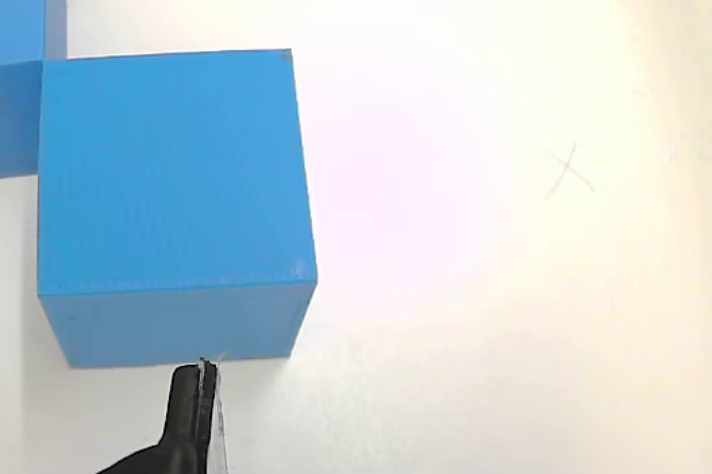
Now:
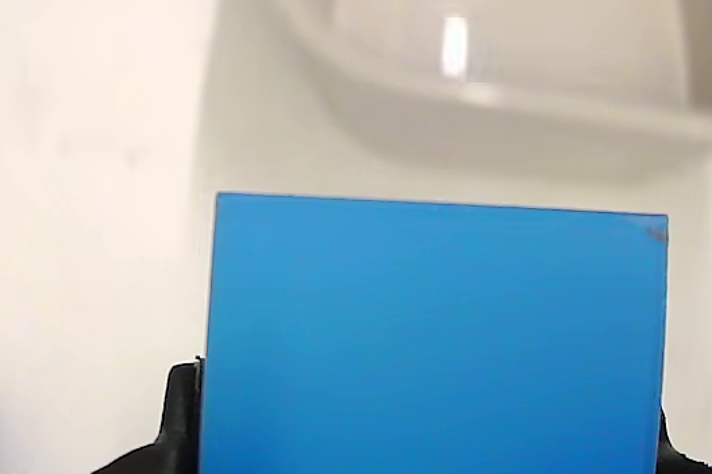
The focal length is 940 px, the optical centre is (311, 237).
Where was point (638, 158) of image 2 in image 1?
out of view
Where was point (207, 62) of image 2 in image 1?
out of view
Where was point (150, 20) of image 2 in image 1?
out of view
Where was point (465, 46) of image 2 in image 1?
out of view
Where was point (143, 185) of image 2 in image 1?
out of view
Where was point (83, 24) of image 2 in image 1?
out of view
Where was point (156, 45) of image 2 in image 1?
out of view
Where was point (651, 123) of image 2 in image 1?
out of view
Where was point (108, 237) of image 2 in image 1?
out of view
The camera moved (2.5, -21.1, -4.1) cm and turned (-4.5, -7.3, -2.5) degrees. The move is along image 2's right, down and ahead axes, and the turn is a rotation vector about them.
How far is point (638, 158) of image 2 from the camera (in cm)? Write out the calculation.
Same point in image 1: out of view, so can't triangulate
Depth by eye ≈ 33.1 cm
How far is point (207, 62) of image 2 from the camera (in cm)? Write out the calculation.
Same point in image 1: out of view, so can't triangulate
Depth by eye ≈ 33.5 cm
